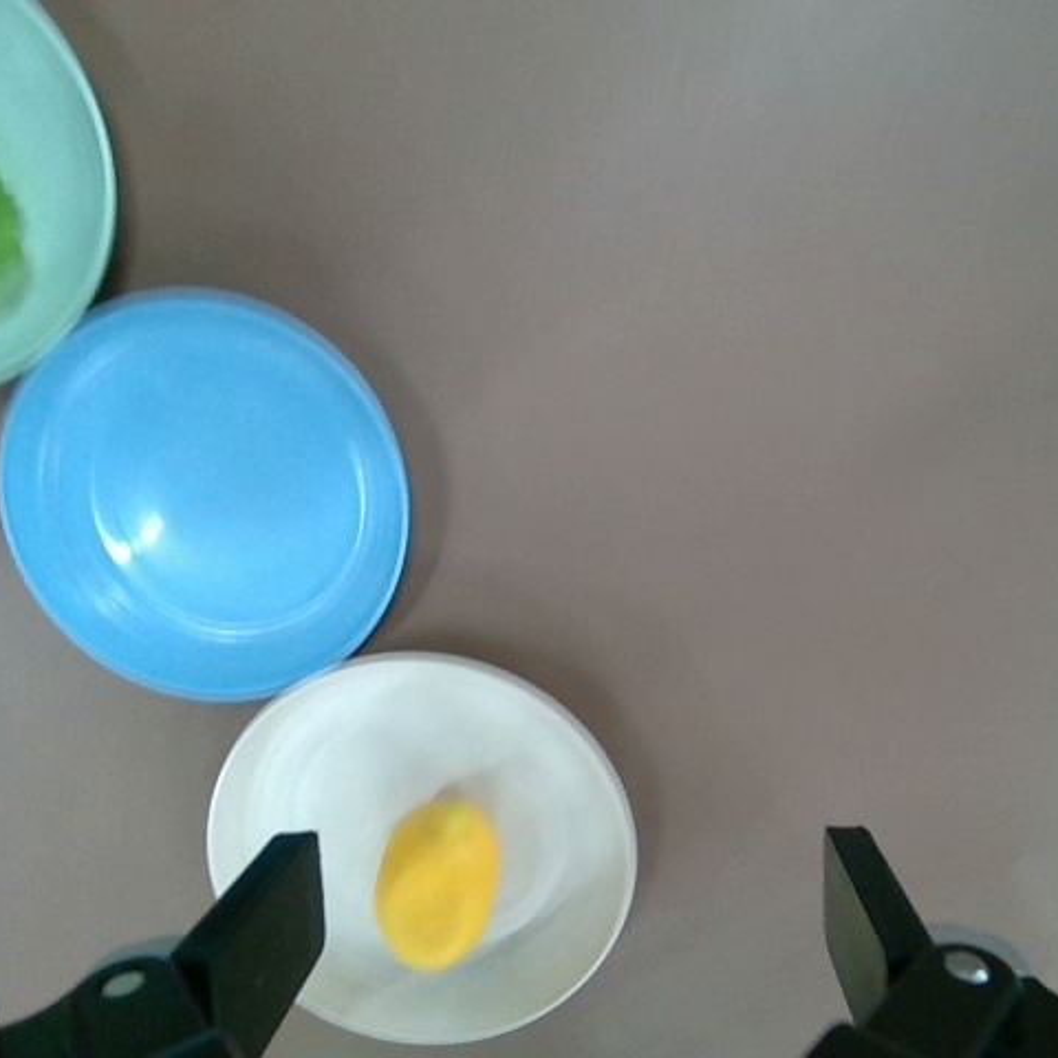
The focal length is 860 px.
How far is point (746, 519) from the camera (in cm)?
43.6
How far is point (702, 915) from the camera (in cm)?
48.7
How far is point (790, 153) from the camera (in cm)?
39.7
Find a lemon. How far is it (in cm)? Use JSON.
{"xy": [439, 884], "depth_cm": 43.2}
